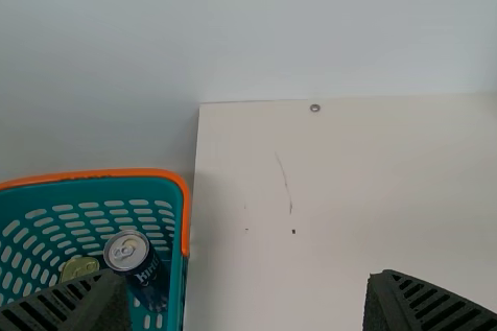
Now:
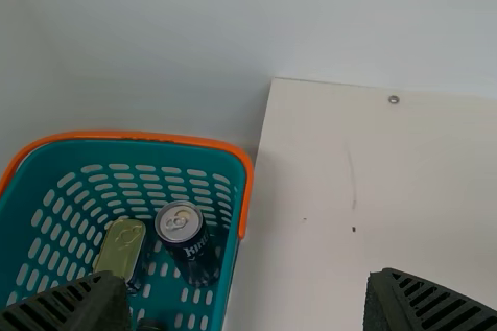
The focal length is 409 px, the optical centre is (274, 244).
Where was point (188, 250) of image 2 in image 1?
[140, 275]
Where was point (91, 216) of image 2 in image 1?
[42, 260]
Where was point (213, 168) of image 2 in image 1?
[153, 195]
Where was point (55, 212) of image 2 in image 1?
[4, 261]
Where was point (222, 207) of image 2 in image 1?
[170, 231]
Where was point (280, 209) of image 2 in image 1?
[222, 223]
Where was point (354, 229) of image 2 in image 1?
[294, 230]
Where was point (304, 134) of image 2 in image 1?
[236, 151]
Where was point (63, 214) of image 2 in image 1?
[12, 262]
